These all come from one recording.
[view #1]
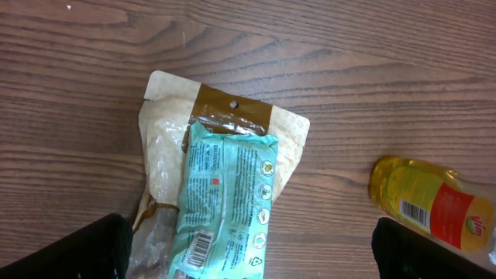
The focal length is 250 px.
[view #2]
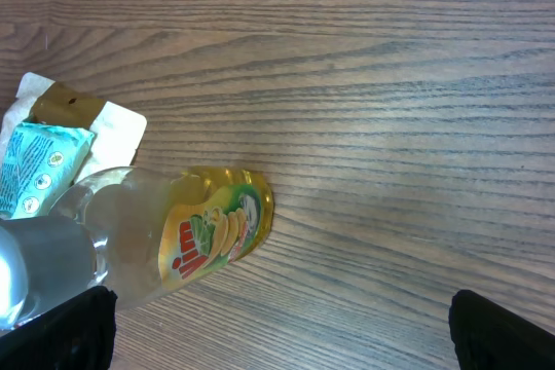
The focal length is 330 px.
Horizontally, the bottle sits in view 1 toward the right.
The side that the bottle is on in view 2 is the left.
